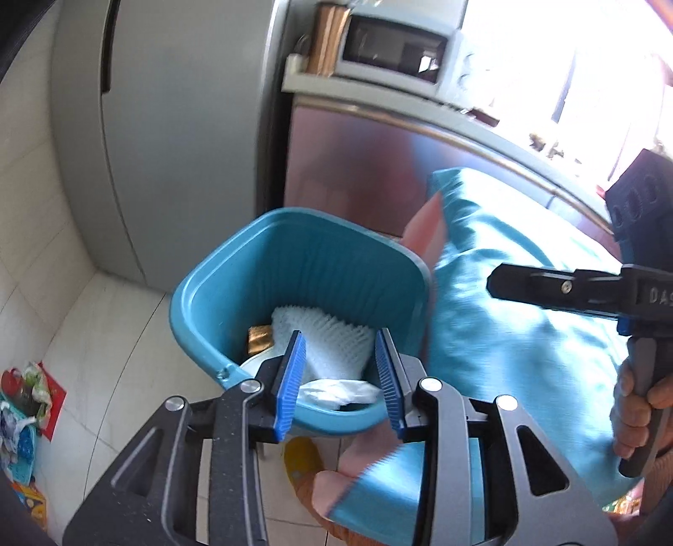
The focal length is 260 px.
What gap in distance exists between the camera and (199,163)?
0.50 metres

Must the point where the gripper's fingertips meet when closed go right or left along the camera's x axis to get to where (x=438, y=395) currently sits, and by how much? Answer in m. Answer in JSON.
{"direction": "right", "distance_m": 0.031}

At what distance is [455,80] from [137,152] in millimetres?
878

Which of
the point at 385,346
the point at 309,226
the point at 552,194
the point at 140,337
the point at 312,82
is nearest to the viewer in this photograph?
the point at 385,346

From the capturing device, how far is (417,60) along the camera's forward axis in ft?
1.67

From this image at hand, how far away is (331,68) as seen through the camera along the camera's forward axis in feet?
1.52

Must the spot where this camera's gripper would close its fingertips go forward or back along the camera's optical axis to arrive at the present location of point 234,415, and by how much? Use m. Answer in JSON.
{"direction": "back", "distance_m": 0.069}

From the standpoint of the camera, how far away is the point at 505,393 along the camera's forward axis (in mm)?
108

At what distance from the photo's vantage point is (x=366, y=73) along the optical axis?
56.2 centimetres

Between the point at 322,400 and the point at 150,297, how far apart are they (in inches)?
40.27

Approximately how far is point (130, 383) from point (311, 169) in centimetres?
90.8

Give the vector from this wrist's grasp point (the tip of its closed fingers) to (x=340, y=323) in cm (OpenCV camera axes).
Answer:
(0.2, 3.2, 19.9)

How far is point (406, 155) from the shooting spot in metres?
0.54

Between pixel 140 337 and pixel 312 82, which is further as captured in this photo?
pixel 140 337

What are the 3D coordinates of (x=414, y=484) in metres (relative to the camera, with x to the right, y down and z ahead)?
(0.036, 0.101, 0.087)

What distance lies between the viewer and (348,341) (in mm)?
309

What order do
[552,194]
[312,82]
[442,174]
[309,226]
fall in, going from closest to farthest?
[309,226] → [442,174] → [312,82] → [552,194]

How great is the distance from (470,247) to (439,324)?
8.4 centimetres

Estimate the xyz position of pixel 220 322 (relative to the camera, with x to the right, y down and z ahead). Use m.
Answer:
(-0.124, 0.053, 0.247)

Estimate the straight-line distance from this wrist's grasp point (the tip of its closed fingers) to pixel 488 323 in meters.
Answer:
0.10

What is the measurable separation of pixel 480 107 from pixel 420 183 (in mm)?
412

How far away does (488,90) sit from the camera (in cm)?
68.0

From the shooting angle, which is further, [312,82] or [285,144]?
[285,144]

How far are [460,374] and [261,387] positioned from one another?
0.349 ft

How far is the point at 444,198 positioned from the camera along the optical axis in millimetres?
345

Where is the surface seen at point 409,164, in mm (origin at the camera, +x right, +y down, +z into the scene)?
(163, -251, 557)

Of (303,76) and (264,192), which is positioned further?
(264,192)
